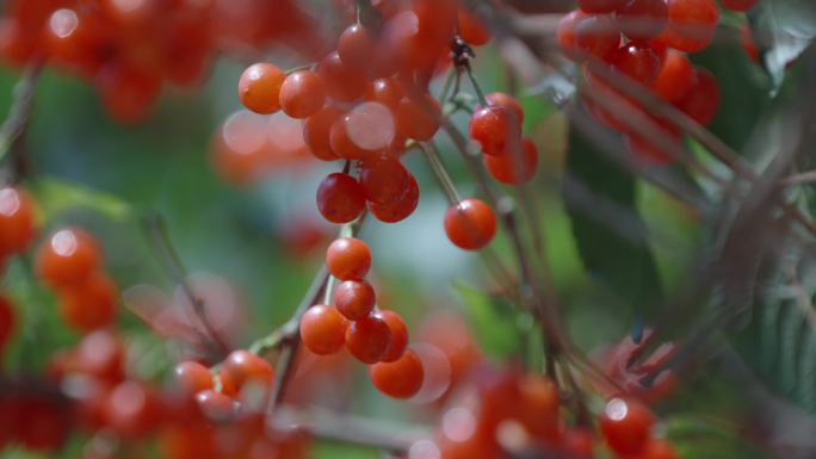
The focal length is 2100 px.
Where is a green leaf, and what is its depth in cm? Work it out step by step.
Position in the image: (610, 224)
Edge pixels: (572, 129), (646, 317)
Size in the image = √((646 - 572)² + (317 - 129)²) = 202 px
Actual size ≈ 2.8 cm
Depth = focal length × actual size / size in the image = 2100 × 2.8 / 202 = 29.1 cm
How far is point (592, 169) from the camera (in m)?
0.29
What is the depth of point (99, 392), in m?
0.32
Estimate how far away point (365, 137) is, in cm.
24.6
